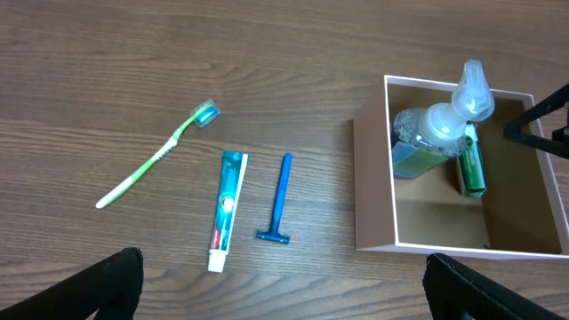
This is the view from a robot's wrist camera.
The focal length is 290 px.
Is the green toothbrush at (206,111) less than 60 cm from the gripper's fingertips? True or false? true
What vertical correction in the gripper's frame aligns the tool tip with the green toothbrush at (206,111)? down 4 cm
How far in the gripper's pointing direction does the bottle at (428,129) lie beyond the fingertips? approx. 20 cm
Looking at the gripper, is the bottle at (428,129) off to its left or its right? right
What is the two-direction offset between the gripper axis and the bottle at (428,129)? right 14 cm; down 3 cm
